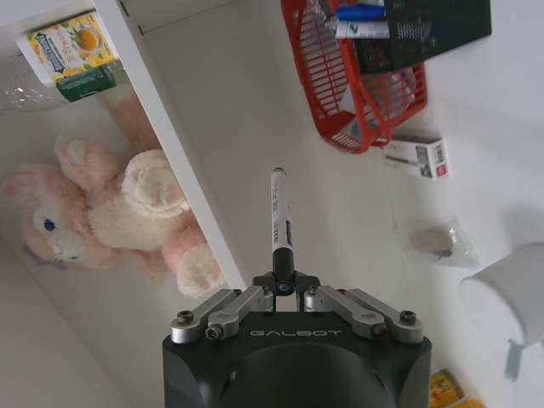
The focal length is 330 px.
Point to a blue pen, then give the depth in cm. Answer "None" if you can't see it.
<360, 14>, 33.5cm

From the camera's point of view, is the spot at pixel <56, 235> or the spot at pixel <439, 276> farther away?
the spot at pixel <439, 276>

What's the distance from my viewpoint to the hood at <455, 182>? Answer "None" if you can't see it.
None

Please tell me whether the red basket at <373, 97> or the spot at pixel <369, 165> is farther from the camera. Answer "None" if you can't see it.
the spot at pixel <369, 165>

